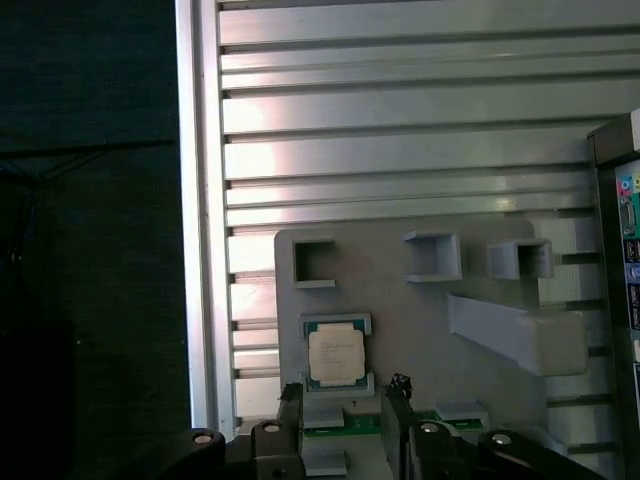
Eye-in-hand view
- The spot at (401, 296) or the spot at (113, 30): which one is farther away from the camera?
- the spot at (113, 30)
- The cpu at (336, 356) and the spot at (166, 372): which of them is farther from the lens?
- the spot at (166, 372)
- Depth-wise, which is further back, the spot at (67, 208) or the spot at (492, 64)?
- the spot at (67, 208)
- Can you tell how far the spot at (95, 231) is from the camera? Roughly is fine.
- about 119cm
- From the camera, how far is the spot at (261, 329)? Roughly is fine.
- about 33cm
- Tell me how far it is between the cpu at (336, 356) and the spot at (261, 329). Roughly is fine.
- about 7cm
